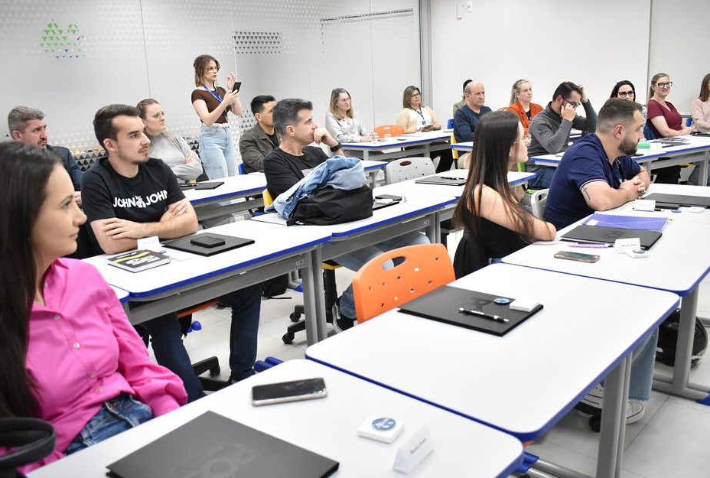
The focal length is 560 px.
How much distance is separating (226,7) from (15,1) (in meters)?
2.31

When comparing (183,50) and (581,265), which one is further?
(183,50)

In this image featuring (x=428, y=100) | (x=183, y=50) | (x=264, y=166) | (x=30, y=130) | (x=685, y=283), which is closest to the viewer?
(x=685, y=283)

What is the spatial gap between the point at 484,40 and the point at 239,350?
769cm

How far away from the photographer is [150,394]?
1420 mm

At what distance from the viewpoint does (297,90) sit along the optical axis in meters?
7.53

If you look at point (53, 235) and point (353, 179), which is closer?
point (53, 235)

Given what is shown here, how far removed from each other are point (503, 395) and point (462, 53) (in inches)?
342

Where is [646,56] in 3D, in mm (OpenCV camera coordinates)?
(3857, -2417, 7504)

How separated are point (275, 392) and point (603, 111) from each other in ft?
8.40

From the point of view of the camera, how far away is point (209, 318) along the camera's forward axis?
144 inches

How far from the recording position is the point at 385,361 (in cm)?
135

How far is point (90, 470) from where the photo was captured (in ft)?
3.29

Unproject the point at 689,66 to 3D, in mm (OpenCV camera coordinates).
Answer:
(4278, -2200, 7260)

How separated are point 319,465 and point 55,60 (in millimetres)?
5575

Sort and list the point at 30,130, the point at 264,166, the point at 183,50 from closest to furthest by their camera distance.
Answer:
the point at 264,166, the point at 30,130, the point at 183,50

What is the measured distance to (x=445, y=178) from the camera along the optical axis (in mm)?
3873

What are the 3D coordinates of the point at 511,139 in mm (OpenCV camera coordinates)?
(668, -425, 2418)

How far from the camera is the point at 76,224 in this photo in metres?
1.30

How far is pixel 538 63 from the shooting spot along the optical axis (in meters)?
8.39

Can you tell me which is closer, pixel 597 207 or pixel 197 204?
pixel 597 207

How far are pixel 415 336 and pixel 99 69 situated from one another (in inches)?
210

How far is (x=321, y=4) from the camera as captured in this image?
7.77 metres
